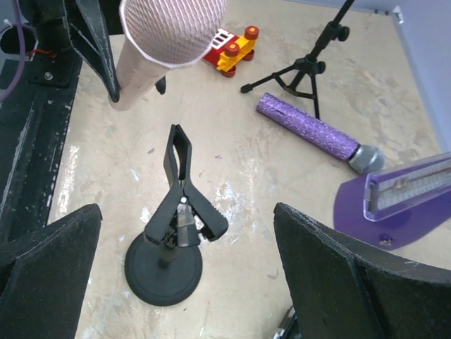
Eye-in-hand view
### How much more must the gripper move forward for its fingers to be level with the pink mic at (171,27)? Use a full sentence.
Measured along the approach axis, the fingertips are short of the pink mic at (171,27) by 5.8 centimetres.

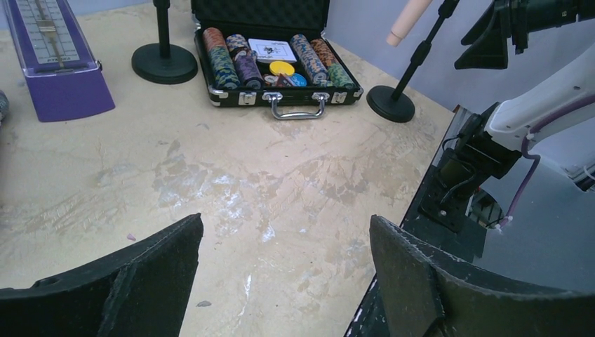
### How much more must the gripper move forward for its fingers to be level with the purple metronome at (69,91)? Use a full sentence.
Measured along the approach axis, the fingertips are short of the purple metronome at (69,91) by 26.1 centimetres.

